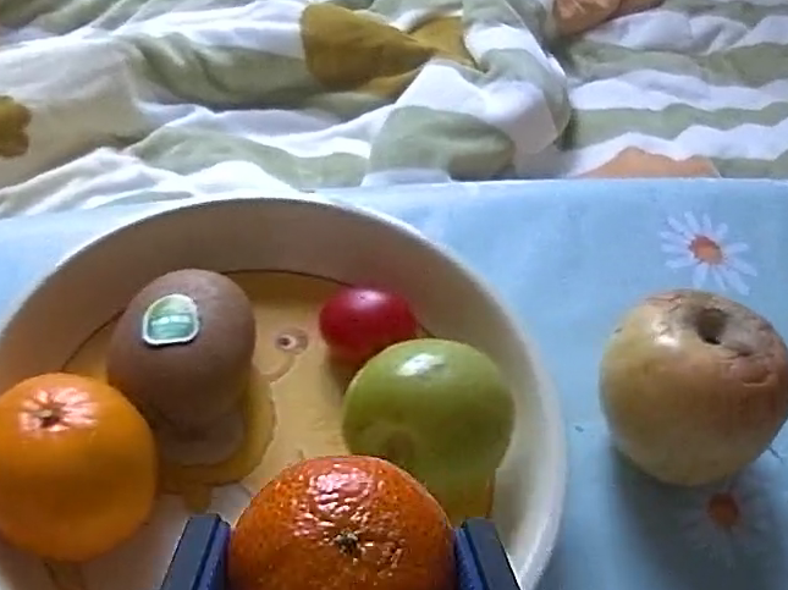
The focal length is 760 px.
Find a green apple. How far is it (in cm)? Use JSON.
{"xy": [433, 406], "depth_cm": 21.8}
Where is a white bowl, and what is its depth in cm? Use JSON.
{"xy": [297, 235], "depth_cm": 29.5}
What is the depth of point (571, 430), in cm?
27.6
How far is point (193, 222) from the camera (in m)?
0.287
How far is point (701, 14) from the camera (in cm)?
84.6
